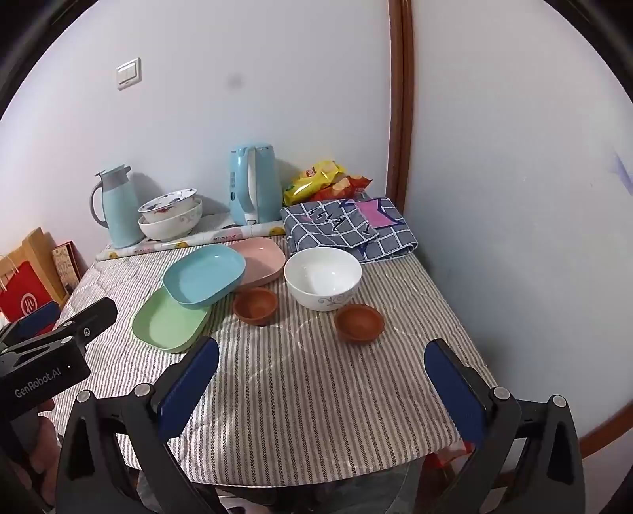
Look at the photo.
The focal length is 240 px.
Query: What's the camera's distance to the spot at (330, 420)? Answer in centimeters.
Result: 25.0 cm
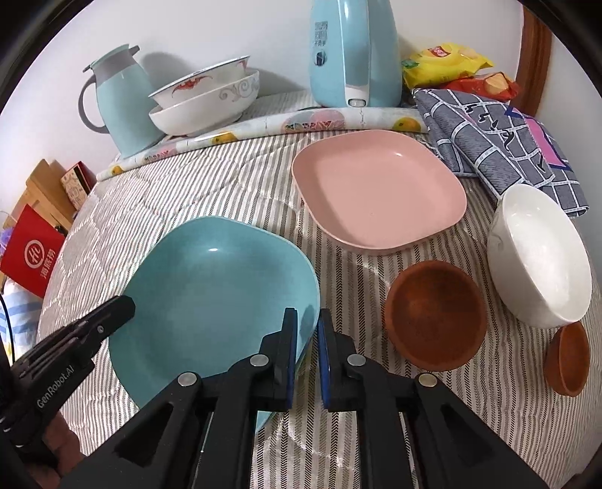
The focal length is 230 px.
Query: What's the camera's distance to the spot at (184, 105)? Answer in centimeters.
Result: 22.6 cm
